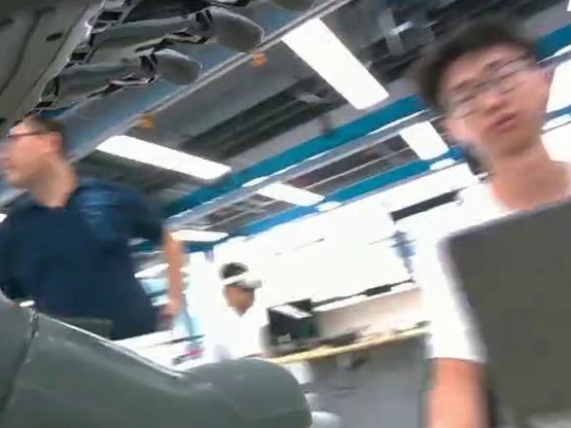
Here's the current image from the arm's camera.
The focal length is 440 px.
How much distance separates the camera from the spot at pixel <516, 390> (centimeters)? 20.5
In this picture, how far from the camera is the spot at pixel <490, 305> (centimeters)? 21.0
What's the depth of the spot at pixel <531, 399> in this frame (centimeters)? 20.3
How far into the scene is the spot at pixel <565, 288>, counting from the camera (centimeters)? 19.9
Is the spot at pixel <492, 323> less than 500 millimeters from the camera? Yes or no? yes
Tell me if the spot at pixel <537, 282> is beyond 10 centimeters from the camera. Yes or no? yes
